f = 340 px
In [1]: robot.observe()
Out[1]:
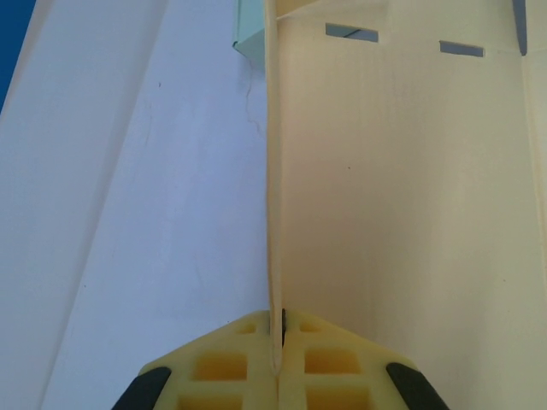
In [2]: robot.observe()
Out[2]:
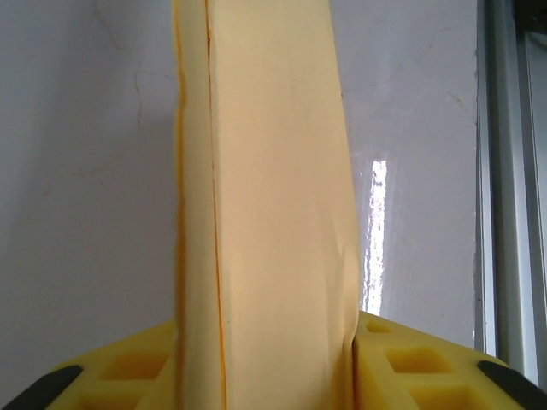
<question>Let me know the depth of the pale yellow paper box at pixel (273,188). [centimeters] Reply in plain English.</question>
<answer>The scene depth at the pale yellow paper box at pixel (273,188) is 7.2 centimeters.</answer>
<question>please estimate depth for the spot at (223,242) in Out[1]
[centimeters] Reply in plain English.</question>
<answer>The distance from the camera to the spot at (223,242) in Out[1] comes out to 26.5 centimeters.</answer>
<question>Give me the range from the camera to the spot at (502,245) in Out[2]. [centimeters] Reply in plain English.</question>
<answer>The camera sees the spot at (502,245) in Out[2] at a depth of 21.5 centimeters.</answer>
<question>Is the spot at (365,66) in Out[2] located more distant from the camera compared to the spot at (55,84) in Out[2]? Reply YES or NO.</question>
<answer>YES</answer>
